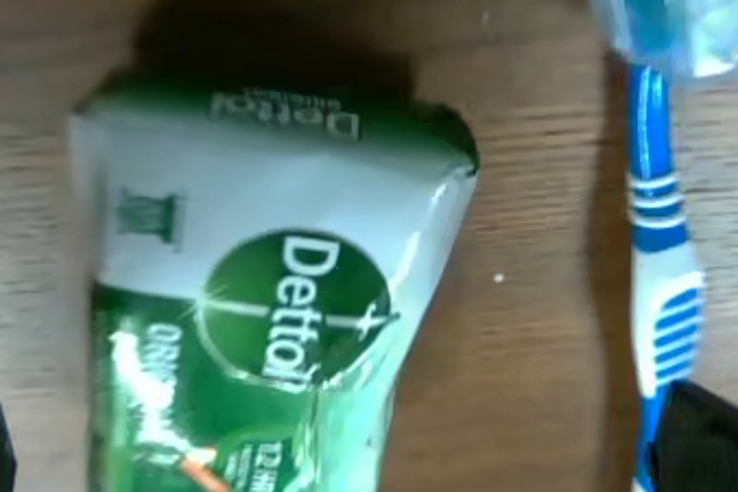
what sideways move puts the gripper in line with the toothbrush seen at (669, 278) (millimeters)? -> right 60mm
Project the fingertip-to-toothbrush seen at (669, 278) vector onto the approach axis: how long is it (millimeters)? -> about 35mm
